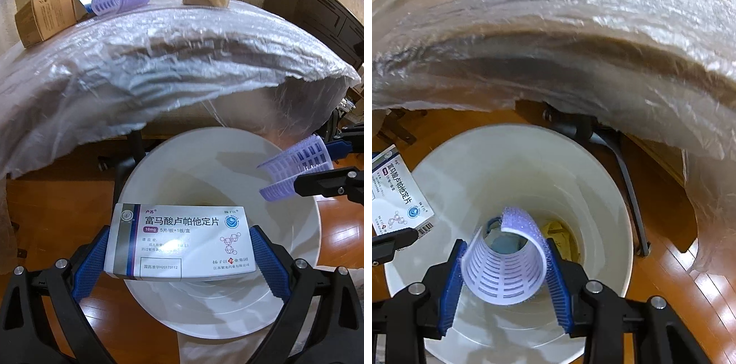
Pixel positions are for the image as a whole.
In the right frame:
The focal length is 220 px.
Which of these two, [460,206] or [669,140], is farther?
[460,206]

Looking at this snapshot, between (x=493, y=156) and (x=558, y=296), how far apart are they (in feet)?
0.702

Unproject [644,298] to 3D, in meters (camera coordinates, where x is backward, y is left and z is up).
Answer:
(-0.793, -0.403, -0.468)

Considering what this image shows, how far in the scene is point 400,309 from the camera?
2.11 inches

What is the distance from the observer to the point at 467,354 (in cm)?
17.2

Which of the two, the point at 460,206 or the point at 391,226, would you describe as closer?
the point at 391,226

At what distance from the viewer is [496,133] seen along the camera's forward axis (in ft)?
0.799

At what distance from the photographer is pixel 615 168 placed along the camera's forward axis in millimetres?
925

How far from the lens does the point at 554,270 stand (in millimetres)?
95

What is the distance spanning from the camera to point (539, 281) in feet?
0.323

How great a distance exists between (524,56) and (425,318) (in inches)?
4.12

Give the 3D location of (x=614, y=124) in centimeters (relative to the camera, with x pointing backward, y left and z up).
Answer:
(-8.2, -2.4, 2.2)

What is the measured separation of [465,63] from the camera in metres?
0.085

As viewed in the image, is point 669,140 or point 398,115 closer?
point 669,140

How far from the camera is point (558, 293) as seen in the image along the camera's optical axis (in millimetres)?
85

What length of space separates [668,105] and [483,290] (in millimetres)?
113

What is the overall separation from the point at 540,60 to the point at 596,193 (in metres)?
0.169

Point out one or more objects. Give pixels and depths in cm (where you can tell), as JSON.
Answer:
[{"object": "box", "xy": [394, 195], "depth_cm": 14.7}, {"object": "purple plastic hair roller", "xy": [503, 268], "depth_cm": 12.0}, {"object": "wooden floor", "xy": [715, 305]}]
